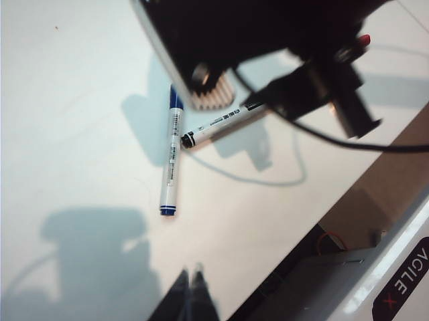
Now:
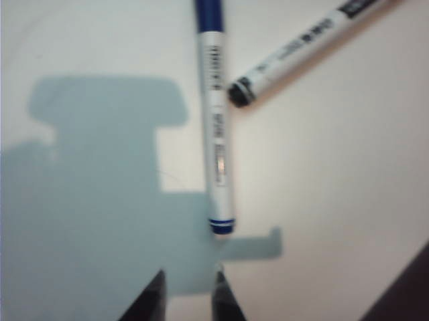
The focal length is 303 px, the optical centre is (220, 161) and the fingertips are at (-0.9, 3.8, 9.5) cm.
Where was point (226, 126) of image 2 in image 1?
[177, 155]
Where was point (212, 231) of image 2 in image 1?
[161, 212]
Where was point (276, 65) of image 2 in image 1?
[208, 127]
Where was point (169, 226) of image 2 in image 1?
[136, 210]
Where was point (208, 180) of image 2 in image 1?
[163, 183]
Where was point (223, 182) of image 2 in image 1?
[171, 184]
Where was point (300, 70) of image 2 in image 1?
[223, 133]
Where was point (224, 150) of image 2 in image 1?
[174, 166]
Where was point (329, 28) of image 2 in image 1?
[237, 113]
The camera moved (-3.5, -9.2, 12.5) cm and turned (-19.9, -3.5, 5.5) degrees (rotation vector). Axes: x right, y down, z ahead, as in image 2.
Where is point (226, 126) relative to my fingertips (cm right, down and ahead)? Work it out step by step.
Match in image 1: (177, 155)
Lens distortion: small
Corrected for the turn = (177, 155) rotated by (19.9, 3.5, -5.5) degrees = (188, 49)
Disparity in y = 49 − 126 = -77 px
Pixels from centre = 49 − 161 = -112 px
Depth = (focal length × move down − pixels from centre × move ahead) ÷ disparity = (303 × (-9.2) − (-112) × 12.5) ÷ (-77) = (-2787.6 − (-1400)) ÷ (-77) = -1387.6 ÷ (-77) = 18.0 cm
Right of the camera = (x − centre x) × depth ÷ focal length = (226 − 220) × 18.0 ÷ 303 = 0.4 cm
Down from the camera = (y − centre y) × depth ÷ focal length = (126 − 161) × 18.0 ÷ 303 = -2.1 cm
From the fingertips = (right, down, depth) − fingertips = (0.4, -2.1, 18.0) − (-0.9, 3.8, 9.5) = (1.3, -5.9, 8.5) cm
Between the fingers? no
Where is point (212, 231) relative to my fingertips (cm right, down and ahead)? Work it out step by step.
Match in image 1: (161, 212)
Lens distortion: small
Corrected for the turn = (161, 212) rotated by (19.9, 3.5, -5.5) degrees = (180, 110)
Disparity in y = 110 − 231 = -121 px
Pixels from centre = 110 − 161 = -51 px
Depth = (focal length × move down − pixels from centre × move ahead) ÷ disparity = (303 × (-9.2) − (-51) × 12.5) ÷ (-121) = (-2787.6 − (-637.5)) ÷ (-121) = -2150.1 ÷ (-121) = 17.8 cm
Right of the camera = (x − centre x) × depth ÷ focal length = (212 − 220) × 17.8 ÷ 303 = -0.5 cm
Down from the camera = (y − centre y) × depth ÷ focal length = (231 − 161) × 17.8 ÷ 303 = 4.1 cm
From the fingertips = (right, down, depth) − fingertips = (-0.5, 4.1, 17.8) − (-0.9, 3.8, 9.5) = (0.4, 0.3, 8.3) cm
Between the fingers? no
